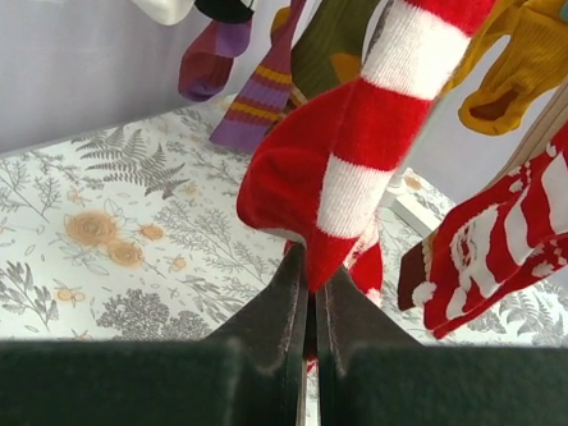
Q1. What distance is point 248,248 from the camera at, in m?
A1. 0.546

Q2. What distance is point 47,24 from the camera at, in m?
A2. 0.494

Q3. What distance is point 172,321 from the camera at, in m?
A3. 0.454

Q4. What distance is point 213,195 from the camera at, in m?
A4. 0.587

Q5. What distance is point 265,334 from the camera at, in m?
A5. 0.083

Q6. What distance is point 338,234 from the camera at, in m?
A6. 0.102

